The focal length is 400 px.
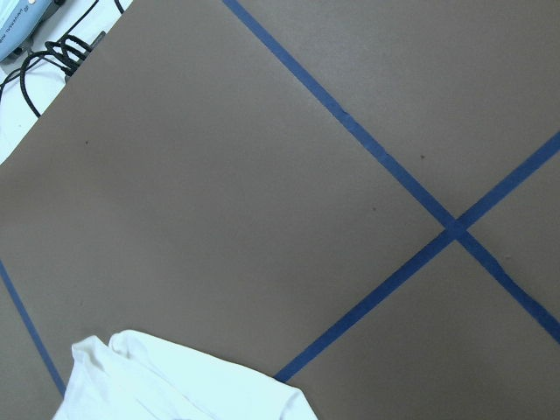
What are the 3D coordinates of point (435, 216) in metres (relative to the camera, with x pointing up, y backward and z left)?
(-0.006, -0.304, -0.116)

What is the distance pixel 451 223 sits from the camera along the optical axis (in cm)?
30.0

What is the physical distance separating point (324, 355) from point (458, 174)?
175 mm

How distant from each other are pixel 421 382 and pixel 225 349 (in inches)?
6.40

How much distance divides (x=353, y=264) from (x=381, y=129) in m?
0.110

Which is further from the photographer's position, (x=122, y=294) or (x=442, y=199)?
(x=122, y=294)

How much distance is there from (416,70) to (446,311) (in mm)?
186

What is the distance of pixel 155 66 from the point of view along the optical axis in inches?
16.31

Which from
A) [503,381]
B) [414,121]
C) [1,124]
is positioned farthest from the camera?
[1,124]

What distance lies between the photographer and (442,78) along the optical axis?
1.023ft

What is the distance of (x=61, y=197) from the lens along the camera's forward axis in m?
0.443

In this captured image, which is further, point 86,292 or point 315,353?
point 86,292

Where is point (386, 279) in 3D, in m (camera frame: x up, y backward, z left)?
(-0.055, -0.312, -0.081)

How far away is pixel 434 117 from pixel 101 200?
13.04 inches

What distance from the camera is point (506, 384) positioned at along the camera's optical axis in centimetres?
27.7

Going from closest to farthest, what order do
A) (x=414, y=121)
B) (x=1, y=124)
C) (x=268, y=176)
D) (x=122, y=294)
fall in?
(x=414, y=121), (x=268, y=176), (x=122, y=294), (x=1, y=124)

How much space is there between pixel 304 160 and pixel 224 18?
0.166 metres

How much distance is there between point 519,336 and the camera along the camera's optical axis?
0.277 meters

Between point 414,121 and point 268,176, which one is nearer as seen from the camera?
point 414,121

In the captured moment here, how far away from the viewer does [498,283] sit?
0.285m

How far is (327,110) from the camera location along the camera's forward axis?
343 mm

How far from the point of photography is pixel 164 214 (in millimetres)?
392

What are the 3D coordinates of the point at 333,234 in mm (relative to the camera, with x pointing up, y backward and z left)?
(-21, -330, -43)
